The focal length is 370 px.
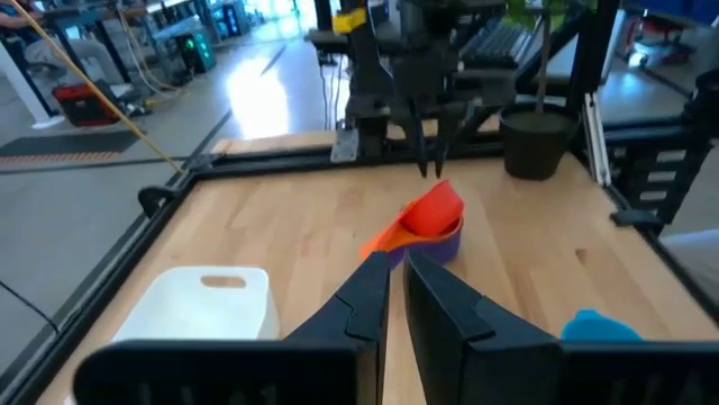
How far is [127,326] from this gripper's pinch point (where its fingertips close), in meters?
0.373

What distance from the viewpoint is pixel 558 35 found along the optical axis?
53.4 cm

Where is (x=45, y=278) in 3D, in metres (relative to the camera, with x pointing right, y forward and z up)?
(-1.684, 1.911, -0.388)

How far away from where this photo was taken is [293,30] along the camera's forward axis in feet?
18.331

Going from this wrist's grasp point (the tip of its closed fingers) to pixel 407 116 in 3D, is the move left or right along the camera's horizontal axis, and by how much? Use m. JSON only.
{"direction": "right", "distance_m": 0.040}

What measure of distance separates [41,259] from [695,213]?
11.103 ft

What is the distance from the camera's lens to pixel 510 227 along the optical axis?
520 mm

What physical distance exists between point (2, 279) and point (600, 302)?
2697 mm

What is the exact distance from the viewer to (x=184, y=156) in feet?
9.554

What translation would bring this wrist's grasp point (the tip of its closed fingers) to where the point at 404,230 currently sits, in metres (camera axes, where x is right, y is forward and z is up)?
(0.044, 0.357, -0.013)

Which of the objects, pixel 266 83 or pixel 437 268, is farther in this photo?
pixel 266 83

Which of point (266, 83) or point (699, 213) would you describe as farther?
point (266, 83)

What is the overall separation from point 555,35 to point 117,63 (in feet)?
16.923

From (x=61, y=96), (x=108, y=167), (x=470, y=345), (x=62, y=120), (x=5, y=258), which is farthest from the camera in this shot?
(x=62, y=120)

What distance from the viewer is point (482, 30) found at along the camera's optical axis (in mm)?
1023

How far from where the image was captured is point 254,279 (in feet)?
1.337

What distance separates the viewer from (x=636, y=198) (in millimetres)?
692

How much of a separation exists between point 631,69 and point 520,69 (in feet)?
11.173

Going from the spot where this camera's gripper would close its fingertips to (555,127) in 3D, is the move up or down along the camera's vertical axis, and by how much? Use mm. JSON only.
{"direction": "up", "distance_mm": 136}

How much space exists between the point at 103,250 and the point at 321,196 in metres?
2.005

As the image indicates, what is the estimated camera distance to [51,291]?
5.965ft

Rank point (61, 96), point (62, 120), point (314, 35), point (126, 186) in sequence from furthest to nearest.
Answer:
point (62, 120)
point (61, 96)
point (126, 186)
point (314, 35)

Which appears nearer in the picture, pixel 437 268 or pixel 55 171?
pixel 437 268

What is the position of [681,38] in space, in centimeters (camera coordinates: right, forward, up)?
(282.5, 319.3, 147.4)

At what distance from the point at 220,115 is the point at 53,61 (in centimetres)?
208.8

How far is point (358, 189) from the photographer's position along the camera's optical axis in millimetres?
649

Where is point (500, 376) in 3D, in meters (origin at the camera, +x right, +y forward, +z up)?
(0.019, 0.049, -0.023)
